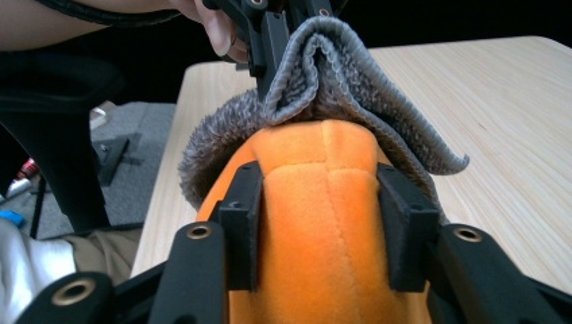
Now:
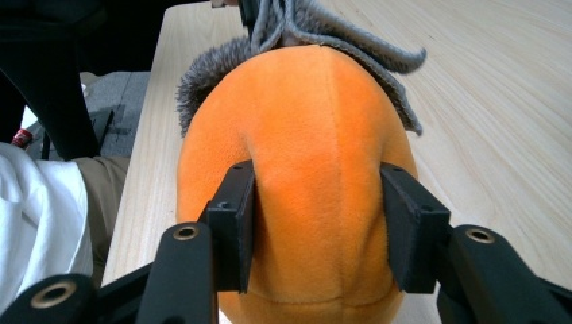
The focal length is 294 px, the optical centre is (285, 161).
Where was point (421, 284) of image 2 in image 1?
on the gripper
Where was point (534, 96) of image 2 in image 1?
out of view
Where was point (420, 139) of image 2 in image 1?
hidden
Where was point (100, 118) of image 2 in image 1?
[115, 146]
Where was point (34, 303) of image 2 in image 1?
on the gripper
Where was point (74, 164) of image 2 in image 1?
[70, 250]
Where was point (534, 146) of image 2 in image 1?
out of view
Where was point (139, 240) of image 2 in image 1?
out of view
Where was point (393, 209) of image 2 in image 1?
on the gripper
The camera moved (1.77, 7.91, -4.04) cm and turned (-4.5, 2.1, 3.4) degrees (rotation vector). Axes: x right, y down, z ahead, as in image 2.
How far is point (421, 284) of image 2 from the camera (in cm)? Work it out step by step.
Same point in image 1: it moves with the camera, so can't triangulate
Depth by eye ≈ 7.2 cm
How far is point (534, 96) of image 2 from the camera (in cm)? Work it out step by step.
Same point in image 1: out of view, so can't triangulate
Depth by eye ≈ 27.5 cm
